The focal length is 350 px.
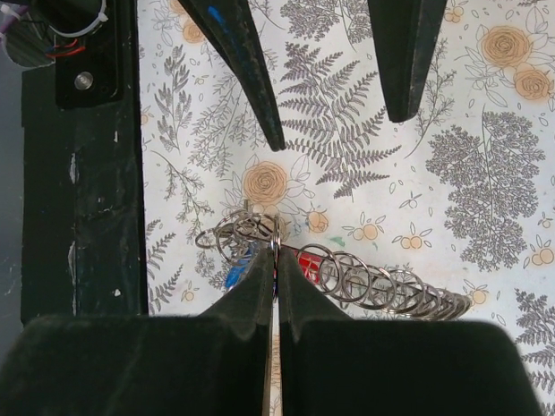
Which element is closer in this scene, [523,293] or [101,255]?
[523,293]

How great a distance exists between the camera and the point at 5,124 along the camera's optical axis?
367 mm

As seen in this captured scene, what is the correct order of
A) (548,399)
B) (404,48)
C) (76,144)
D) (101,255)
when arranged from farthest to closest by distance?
(76,144) > (101,255) > (548,399) > (404,48)

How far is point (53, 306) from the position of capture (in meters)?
0.32

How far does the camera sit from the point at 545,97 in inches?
11.21

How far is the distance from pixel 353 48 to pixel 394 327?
0.33 meters

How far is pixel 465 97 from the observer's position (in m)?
0.29

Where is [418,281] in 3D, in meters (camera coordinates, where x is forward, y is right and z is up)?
(0.265, 0.107, -0.056)

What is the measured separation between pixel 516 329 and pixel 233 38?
287mm

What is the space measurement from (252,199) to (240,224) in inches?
0.97

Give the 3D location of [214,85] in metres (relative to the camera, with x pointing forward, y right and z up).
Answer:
(0.335, -0.060, 0.117)

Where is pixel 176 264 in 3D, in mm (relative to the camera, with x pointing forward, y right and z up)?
(308, -88, -49)

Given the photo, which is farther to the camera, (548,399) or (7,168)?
(7,168)

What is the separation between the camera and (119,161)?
339 mm

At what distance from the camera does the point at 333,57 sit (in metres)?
0.32

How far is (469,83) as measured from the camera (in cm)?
29.7

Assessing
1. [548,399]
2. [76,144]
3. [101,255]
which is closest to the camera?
[548,399]

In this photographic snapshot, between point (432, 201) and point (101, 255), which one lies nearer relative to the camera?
point (432, 201)

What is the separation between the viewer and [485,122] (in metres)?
0.29

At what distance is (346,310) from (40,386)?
10.54 inches

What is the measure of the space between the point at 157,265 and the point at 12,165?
19.4cm

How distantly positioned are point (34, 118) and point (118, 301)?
213 mm

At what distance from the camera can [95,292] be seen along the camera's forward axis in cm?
31.7
